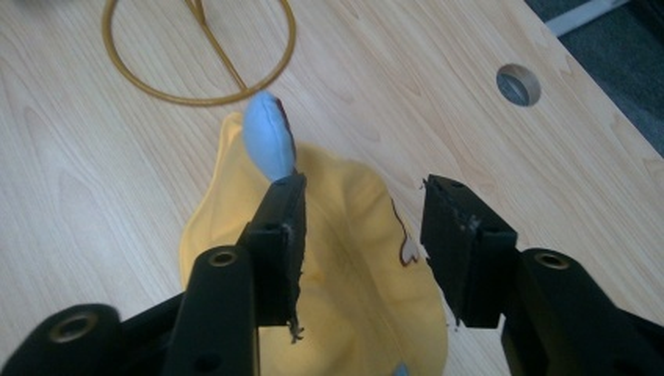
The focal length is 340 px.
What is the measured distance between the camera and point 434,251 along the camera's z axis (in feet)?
0.317

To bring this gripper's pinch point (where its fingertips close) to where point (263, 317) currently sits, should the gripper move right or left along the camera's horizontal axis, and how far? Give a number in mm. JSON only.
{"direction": "left", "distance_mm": 25}

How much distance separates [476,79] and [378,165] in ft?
0.472

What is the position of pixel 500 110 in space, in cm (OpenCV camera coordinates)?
(16.5, -7.6, 32.9)

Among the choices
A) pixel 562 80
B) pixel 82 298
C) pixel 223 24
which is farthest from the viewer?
pixel 562 80

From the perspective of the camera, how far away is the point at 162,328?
0.067 m

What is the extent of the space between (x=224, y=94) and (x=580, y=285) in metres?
0.278

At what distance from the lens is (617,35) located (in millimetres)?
1279

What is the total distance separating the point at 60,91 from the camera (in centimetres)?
26.2

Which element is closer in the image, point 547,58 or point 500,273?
point 500,273

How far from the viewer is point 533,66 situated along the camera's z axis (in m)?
0.352

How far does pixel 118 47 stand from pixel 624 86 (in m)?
1.556

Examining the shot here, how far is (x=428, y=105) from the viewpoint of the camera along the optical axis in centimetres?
31.7

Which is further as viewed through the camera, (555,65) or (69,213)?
(555,65)

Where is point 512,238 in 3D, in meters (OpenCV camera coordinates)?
(0.040, 0.011, 0.073)

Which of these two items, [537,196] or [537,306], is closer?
[537,306]

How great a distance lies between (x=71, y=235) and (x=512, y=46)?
433mm

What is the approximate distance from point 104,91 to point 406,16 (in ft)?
0.932

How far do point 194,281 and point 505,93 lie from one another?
1.175 ft

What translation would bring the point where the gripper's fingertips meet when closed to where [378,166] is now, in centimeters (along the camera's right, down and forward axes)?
(3.2, -2.7, 17.8)

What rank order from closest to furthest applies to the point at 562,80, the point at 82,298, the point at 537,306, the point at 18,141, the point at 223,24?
the point at 537,306 < the point at 82,298 < the point at 18,141 < the point at 223,24 < the point at 562,80

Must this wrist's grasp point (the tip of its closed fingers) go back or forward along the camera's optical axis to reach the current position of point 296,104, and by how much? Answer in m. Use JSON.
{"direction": "forward", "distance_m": 0.182}

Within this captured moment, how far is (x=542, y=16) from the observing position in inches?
49.14

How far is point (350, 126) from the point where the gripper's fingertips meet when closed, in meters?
0.196

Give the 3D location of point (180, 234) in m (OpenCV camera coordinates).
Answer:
(-0.109, 0.033, 0.248)

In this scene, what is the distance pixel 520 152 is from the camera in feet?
1.047

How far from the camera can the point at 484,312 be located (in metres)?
0.080
